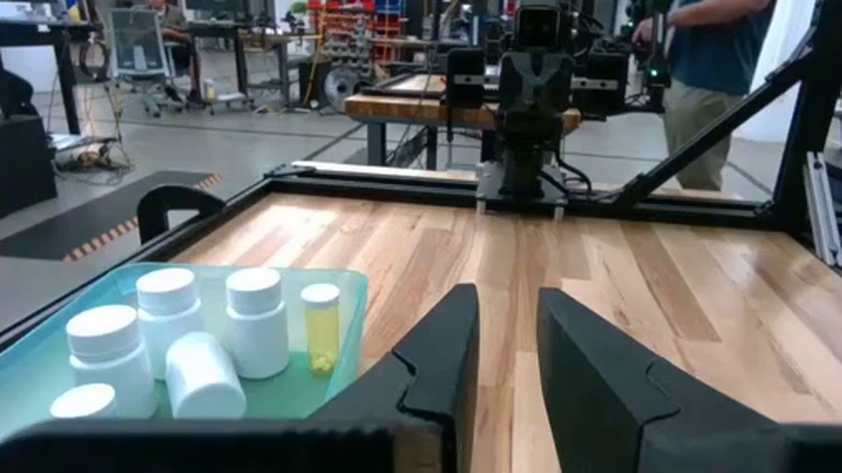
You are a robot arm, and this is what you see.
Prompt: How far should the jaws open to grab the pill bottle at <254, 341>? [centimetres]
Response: 4.0cm

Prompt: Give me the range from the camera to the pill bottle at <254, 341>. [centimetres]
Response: 36.9cm

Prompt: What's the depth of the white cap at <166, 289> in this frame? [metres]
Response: 0.357m

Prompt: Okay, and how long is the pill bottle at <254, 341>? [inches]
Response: 3.0in

